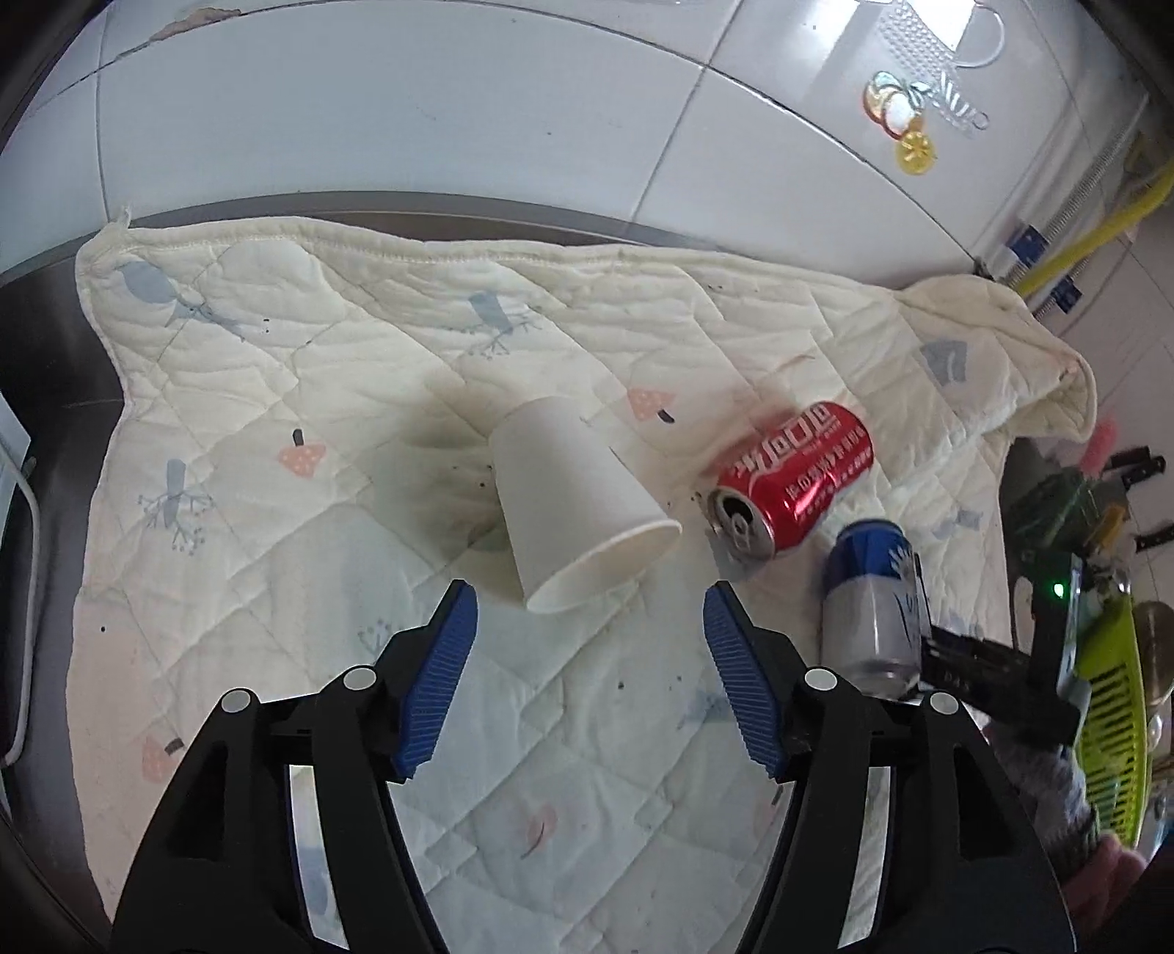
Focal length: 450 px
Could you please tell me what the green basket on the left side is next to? The green basket is on the right.
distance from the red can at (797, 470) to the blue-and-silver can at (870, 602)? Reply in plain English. Somewhere around 9.2 cm.
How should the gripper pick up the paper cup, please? Gently, so it isn't crushed.
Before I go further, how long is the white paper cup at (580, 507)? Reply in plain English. Roughly 9.7 cm at its longest.
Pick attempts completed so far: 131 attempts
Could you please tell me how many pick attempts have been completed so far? So far, 131 pick attempts have been completed.
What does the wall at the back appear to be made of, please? The wall appears to be made of glazed ceramic tiles.
